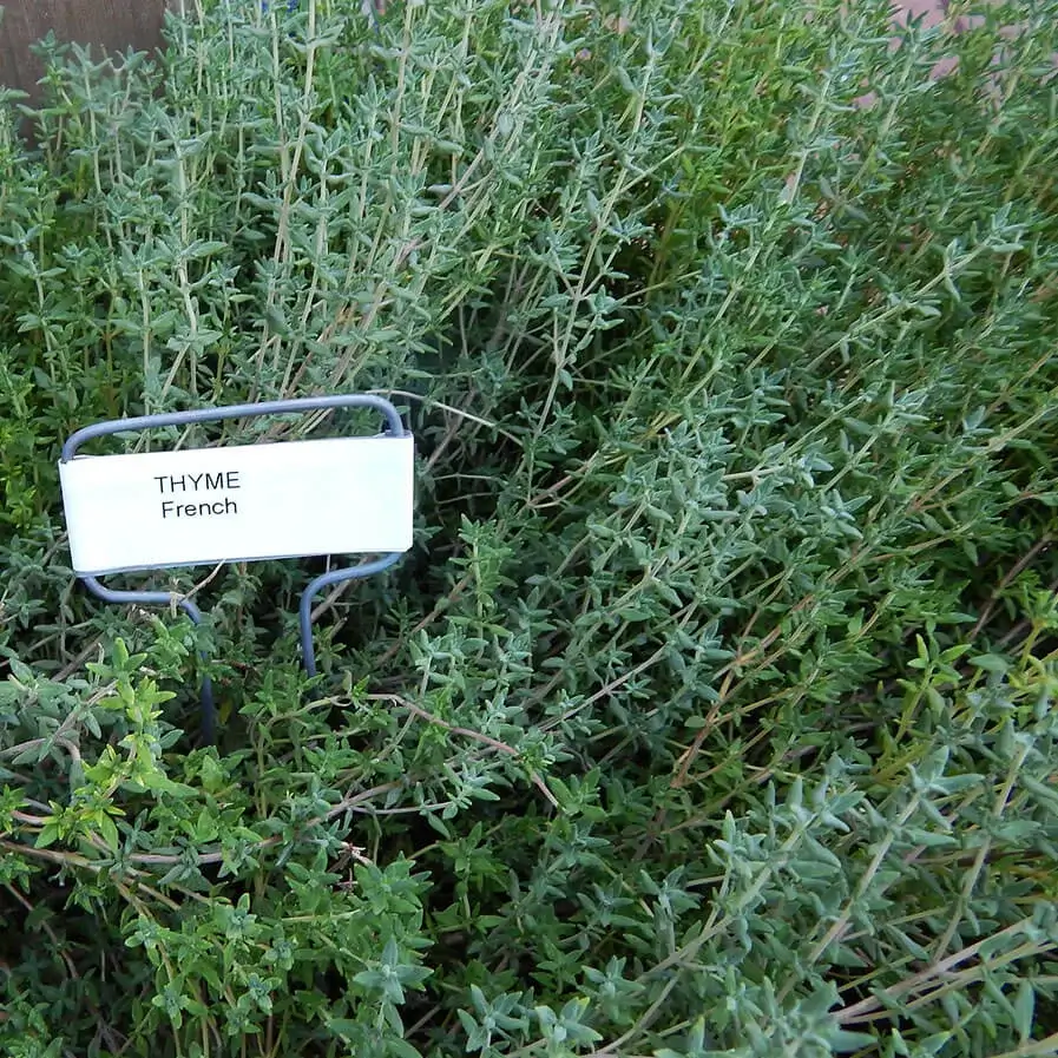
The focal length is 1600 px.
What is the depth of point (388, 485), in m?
0.418
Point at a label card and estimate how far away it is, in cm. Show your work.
Position in the image: (240, 501)
Opposite edges: (66, 516), (413, 487)
Apparent size = √((413 - 66)² + (516 - 487)²) = 348 px
True size ≈ 8.9 cm
Distance from the camera = focal length · true size / apparent size = 1600 · 8.9 / 348 = 40.9 cm
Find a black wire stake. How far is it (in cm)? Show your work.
Position in the image: (189, 603)
Opposite edges: (203, 740), (276, 400)
Apparent size = √((276 - 203)² + (740 - 400)²) = 348 px
True size ≈ 8.8 cm
Distance from the camera = focal length · true size / apparent size = 1600 · 8.8 / 348 = 40.5 cm
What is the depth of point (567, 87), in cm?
52.1
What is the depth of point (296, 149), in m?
0.427
